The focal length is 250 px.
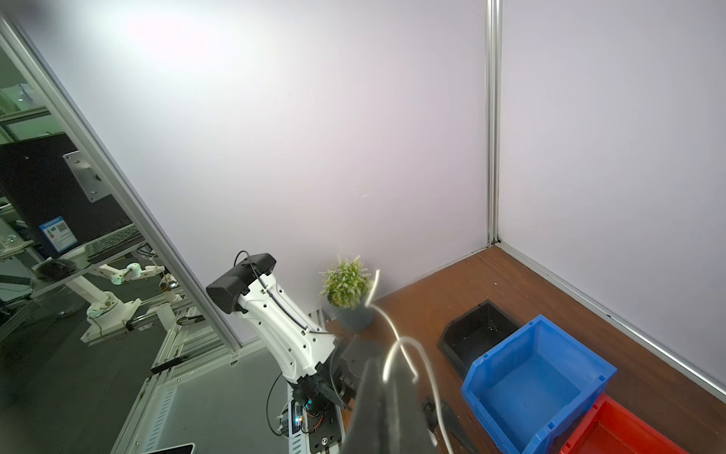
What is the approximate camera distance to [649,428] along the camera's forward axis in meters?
0.42

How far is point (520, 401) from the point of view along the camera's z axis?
22.12 inches

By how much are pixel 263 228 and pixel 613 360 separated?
3.021 feet

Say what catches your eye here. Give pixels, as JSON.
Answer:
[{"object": "black panel", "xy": [42, 184]}, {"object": "blue-and-white sticker", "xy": [58, 233]}]

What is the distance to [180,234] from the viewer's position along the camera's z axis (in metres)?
0.64

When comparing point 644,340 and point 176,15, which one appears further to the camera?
point 644,340

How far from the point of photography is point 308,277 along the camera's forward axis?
0.82 m

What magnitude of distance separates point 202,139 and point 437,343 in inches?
30.43

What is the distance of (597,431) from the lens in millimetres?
486

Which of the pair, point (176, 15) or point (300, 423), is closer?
point (176, 15)

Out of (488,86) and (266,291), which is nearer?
(266,291)

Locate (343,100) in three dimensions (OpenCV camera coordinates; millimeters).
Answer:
(-76, -302, 644)

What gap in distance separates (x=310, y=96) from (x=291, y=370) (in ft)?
1.89

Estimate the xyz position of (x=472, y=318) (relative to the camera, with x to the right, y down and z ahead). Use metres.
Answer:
(0.271, 0.231, 0.698)

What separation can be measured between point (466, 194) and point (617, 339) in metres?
0.53

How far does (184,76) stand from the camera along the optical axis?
525 mm

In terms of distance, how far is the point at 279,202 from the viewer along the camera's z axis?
0.69 m

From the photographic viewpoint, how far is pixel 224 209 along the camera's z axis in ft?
2.14
